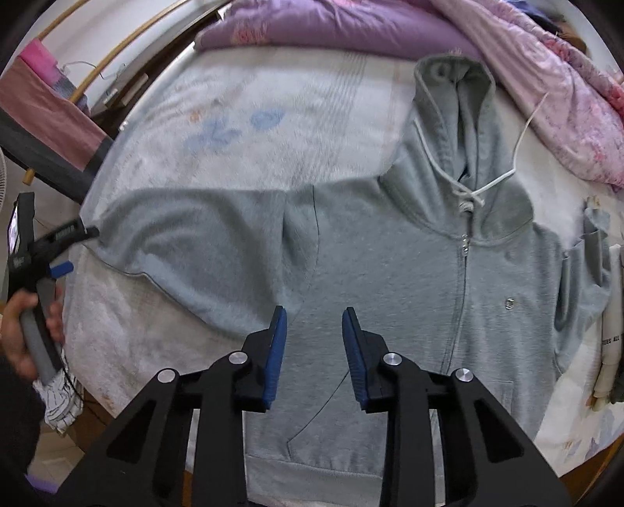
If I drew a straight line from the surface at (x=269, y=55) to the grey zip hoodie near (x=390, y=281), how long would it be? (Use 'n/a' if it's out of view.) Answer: ~557mm.
